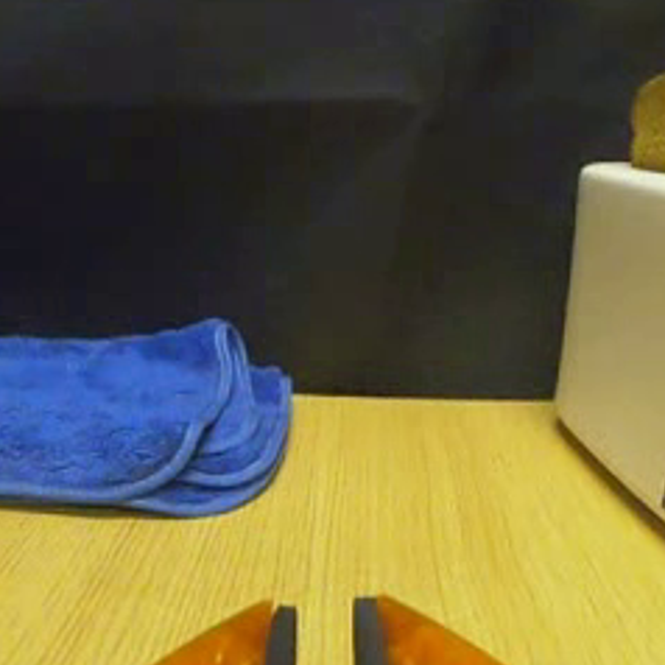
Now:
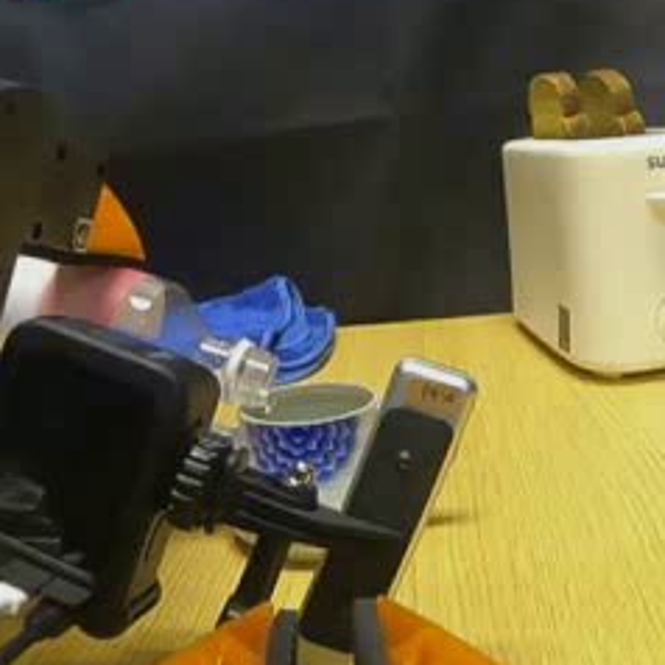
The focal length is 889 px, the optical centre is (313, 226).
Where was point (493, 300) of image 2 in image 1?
[519, 382]
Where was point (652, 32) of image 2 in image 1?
out of view
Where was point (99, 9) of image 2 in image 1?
out of view
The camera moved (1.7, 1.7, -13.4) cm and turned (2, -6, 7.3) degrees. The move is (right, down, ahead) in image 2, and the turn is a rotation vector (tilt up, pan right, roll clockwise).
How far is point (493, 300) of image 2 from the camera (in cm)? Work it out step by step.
Same point in image 1: (519, 382)
Lens distortion: too large to triangulate
Estimated depth ≈ 39.7 cm
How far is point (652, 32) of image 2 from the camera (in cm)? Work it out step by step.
Same point in image 1: out of view, so can't triangulate
Estimated depth ≈ 38.0 cm
